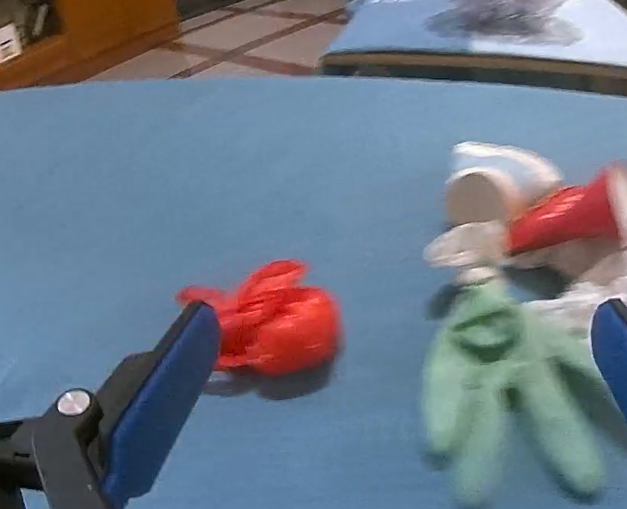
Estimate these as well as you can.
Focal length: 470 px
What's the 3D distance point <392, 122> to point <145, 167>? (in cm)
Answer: Around 25.4 cm.
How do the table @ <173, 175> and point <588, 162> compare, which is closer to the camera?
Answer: Looks like point <588, 162>.
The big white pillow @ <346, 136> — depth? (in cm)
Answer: I'd need a view that shows the big white pillow, and this one doesn't.
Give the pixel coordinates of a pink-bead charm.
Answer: I don't see the pink-bead charm anywhere in the frame.
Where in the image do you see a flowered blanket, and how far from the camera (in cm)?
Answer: This photo doesn't show any flowered blanket.
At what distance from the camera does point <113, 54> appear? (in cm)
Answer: Around 248.5 cm.
